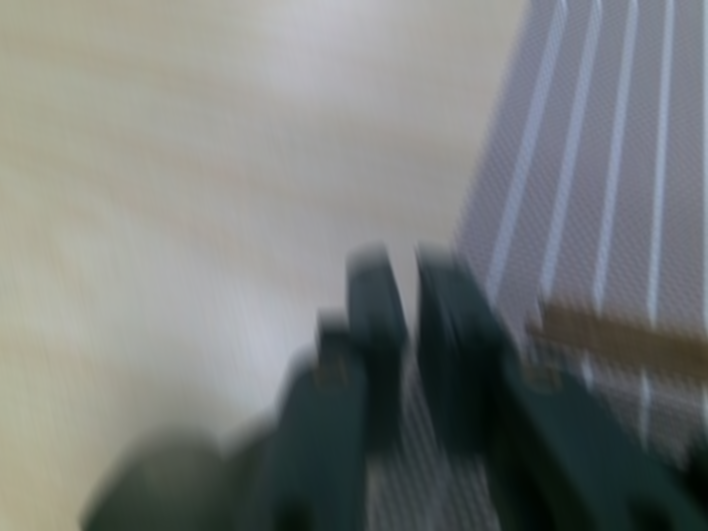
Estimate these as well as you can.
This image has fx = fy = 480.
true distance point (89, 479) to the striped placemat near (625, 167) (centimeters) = 16
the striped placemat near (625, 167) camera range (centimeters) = 14
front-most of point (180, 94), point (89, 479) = point (89, 479)
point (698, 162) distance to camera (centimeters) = 14
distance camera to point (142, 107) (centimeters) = 17
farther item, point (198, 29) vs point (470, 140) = point (198, 29)
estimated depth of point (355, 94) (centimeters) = 16
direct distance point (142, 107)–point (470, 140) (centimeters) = 11
